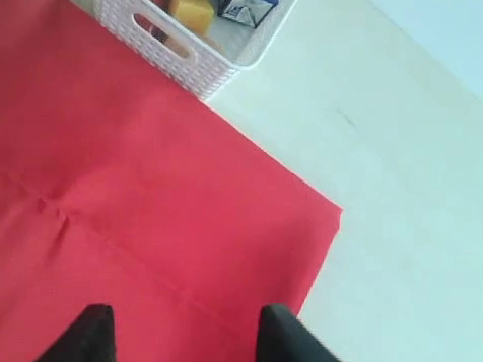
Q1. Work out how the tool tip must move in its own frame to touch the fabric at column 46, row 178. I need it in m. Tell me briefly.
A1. Shift 0.108 m left, 0.047 m down and 0.279 m forward.

